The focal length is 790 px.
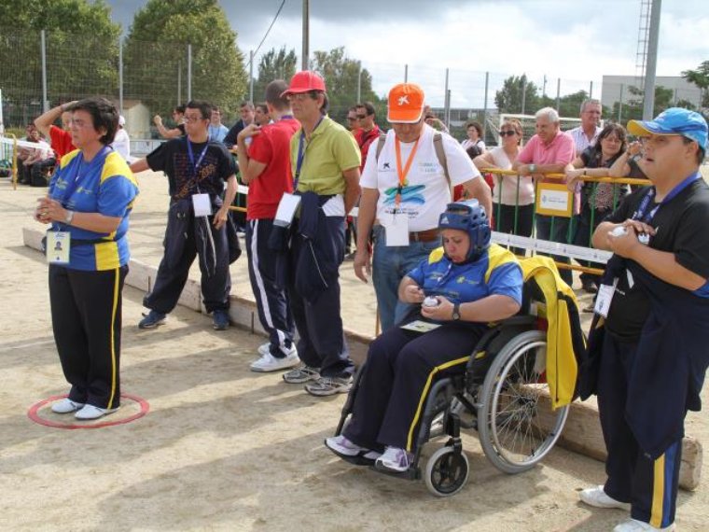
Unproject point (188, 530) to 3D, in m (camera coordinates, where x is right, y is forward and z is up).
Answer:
(-0.69, 3.26, -1.09)

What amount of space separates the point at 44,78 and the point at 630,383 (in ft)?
72.6

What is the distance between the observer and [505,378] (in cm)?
378

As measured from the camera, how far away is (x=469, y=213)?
373 cm

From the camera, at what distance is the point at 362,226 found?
4.66m

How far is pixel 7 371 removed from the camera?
5344 millimetres

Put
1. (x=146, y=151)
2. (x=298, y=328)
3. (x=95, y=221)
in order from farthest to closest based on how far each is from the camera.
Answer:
(x=146, y=151) > (x=298, y=328) > (x=95, y=221)

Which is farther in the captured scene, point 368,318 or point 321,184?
point 368,318

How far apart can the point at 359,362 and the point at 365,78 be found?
2019 centimetres

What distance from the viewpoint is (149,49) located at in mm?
23969

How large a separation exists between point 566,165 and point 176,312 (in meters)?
3.70

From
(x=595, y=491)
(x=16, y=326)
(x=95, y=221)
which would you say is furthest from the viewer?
(x=16, y=326)

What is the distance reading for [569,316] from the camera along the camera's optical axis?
3846 mm

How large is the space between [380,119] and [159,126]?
12.7 meters

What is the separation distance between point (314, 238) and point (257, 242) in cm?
72

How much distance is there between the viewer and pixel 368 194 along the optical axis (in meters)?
4.61

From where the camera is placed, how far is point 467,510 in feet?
11.5

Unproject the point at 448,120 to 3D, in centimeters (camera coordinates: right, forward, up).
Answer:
(284, 2384, 439)

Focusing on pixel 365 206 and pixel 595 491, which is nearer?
pixel 595 491

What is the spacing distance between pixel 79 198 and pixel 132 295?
342 centimetres

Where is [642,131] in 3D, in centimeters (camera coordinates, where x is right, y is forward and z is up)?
(109, 298, 51)

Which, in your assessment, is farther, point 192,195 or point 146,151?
point 146,151

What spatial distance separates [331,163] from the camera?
15.9ft
